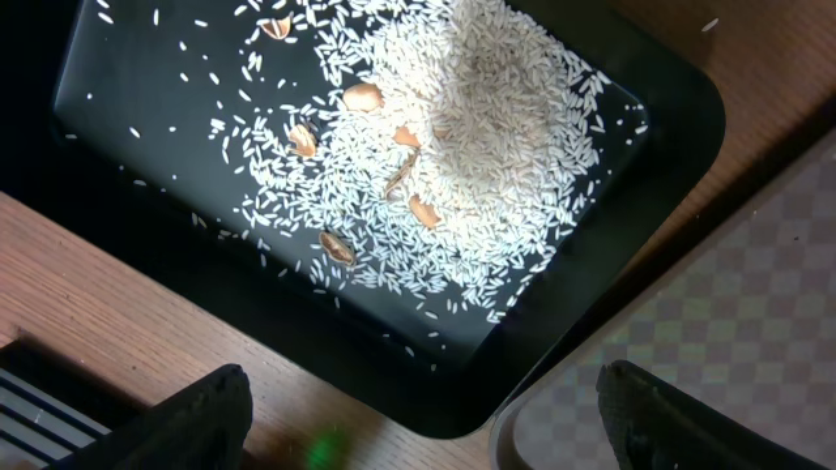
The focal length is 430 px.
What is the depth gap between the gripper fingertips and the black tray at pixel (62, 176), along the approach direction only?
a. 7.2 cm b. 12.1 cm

b

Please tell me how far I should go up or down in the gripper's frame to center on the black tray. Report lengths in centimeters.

up 0.9 cm

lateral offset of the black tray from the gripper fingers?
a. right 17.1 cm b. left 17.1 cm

b

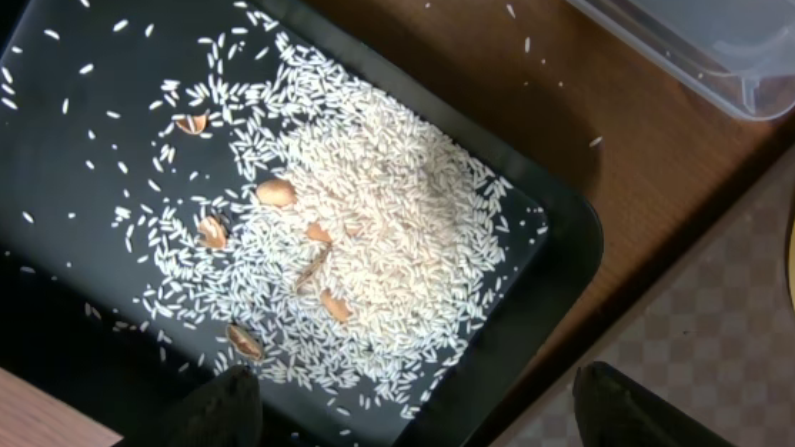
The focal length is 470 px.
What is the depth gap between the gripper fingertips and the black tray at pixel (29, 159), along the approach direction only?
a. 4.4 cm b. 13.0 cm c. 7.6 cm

b

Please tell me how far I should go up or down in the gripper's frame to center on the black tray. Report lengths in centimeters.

up 0.7 cm

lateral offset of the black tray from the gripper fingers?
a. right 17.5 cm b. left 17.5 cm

b

